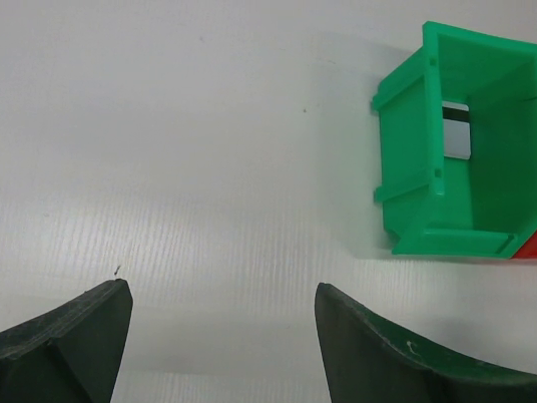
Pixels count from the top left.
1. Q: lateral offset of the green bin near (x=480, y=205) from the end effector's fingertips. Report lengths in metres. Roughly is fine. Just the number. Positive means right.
+0.24
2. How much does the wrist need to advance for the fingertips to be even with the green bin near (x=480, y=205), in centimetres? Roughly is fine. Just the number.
18
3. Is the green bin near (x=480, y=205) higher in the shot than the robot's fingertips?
yes
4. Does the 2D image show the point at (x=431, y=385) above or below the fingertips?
below
